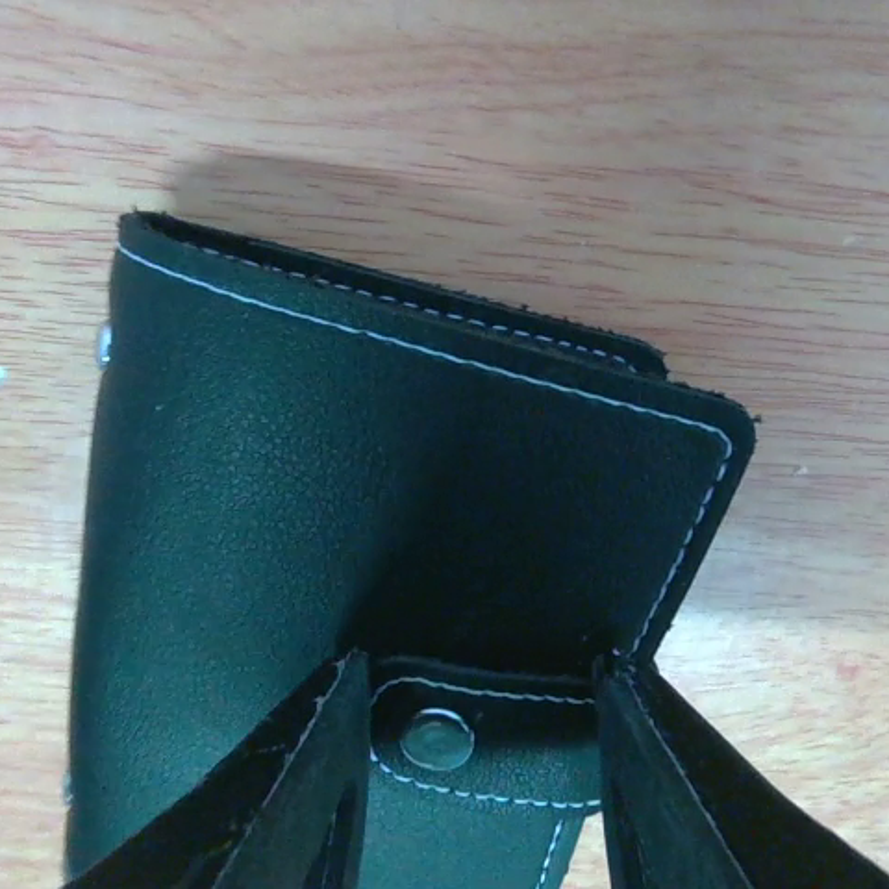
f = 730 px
Would the gripper's fingertips need to travel 2 in or less in a straight line to reach the wallet at (404, 517)?
(A) No
(B) Yes
(B) Yes
Hey, the place where the wallet at (404, 517) is: how would the shiny metal snap stud at (438, 741) have to move to get there, in the camera's left/right, up/down and forward/back?
(A) left 0 in; up 1 in; back 0 in
(B) left 0 in; down 1 in; back 0 in
(A) left 0 in; up 1 in; back 0 in
